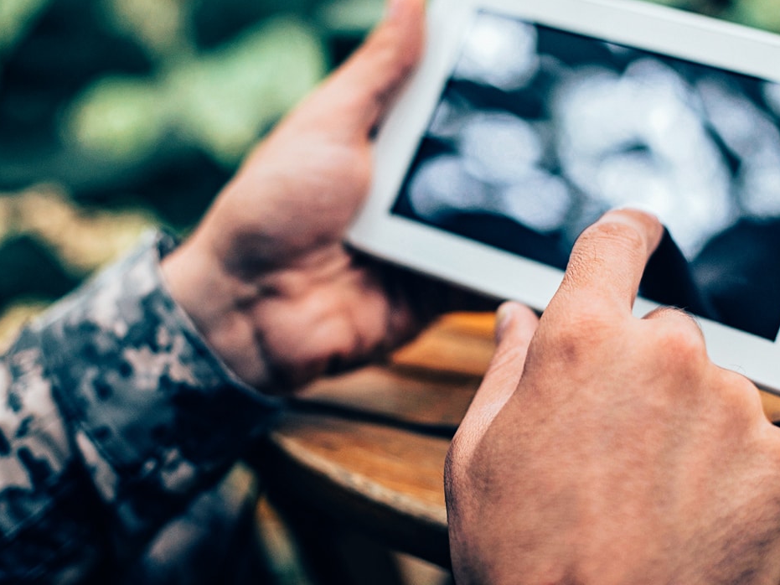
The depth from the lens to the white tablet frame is 33.4 cm.
